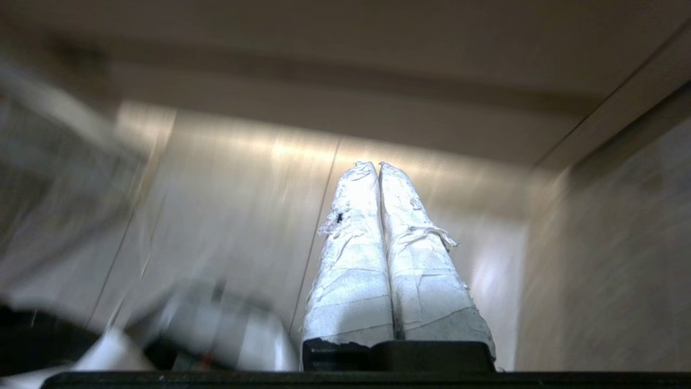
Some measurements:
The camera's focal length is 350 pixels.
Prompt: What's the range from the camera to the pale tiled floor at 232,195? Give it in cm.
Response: 104.4

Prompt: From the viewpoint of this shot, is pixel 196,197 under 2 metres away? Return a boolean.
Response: True

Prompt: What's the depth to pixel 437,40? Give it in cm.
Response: 41.6

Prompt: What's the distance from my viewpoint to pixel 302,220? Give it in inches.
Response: 38.3

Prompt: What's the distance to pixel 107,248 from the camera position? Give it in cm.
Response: 100.9

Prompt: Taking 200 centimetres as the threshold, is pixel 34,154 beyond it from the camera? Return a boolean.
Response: False

